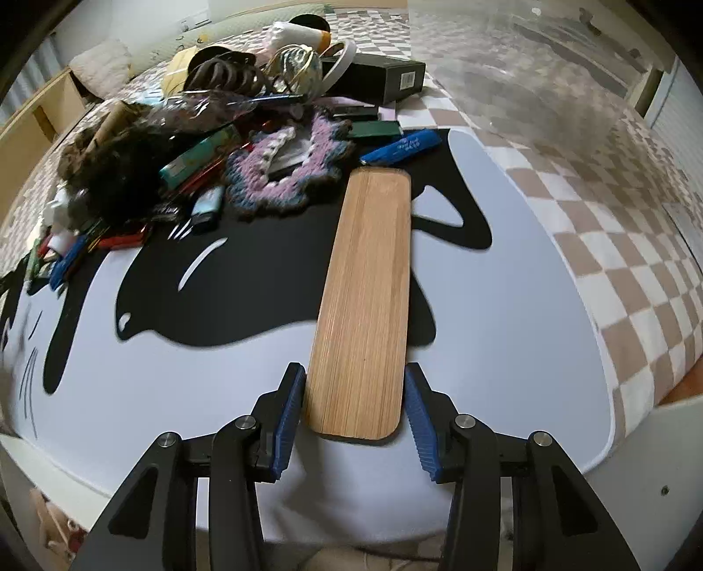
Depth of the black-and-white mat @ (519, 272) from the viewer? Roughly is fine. Approx. 14 cm.
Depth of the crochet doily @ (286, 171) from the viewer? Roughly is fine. Approx. 19 cm.
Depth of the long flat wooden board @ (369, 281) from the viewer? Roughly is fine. Approx. 13 cm.
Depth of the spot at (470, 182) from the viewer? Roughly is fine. Approx. 18 cm.
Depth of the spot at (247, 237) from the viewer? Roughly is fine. Approx. 16 cm.
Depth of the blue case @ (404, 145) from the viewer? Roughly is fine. Approx. 19 cm.
